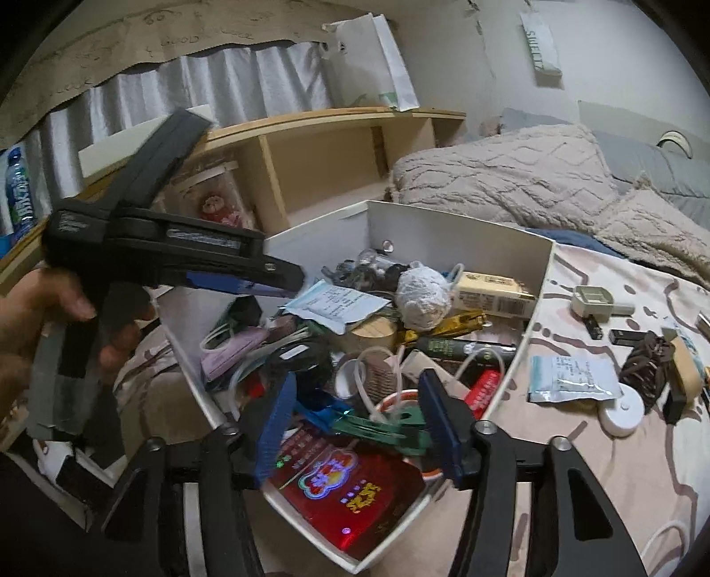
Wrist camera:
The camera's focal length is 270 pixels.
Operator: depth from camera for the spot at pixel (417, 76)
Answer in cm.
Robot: 100.6
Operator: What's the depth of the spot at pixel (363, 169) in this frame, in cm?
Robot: 101.0
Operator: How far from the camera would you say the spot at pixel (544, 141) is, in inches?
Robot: 20.1
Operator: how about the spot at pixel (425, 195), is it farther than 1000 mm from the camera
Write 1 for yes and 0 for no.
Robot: 0
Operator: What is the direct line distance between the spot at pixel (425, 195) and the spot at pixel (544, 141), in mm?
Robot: 423
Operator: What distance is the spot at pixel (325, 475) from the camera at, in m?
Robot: 0.126
